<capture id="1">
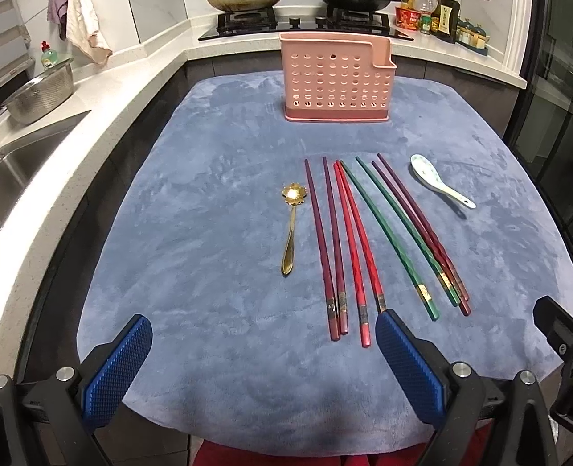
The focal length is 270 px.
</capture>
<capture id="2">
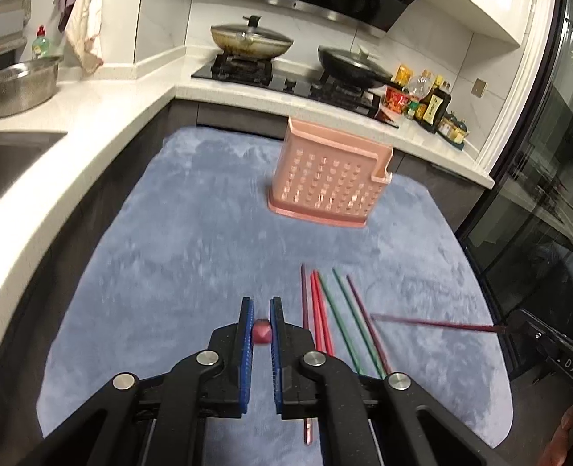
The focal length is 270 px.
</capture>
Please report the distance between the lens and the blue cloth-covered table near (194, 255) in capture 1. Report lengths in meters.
approx. 0.284 metres
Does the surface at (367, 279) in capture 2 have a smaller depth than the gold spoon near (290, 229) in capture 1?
nope
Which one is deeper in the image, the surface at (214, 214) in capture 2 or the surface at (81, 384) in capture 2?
the surface at (214, 214) in capture 2
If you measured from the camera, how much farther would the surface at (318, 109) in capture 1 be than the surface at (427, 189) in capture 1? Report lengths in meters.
approx. 0.080 metres
